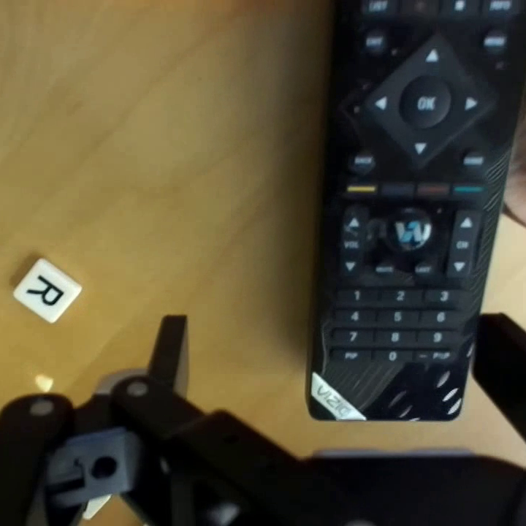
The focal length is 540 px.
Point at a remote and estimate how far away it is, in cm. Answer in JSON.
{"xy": [430, 55], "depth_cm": 14.2}
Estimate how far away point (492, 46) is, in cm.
14.0
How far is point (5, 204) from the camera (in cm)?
18.9
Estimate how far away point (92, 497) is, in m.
0.114
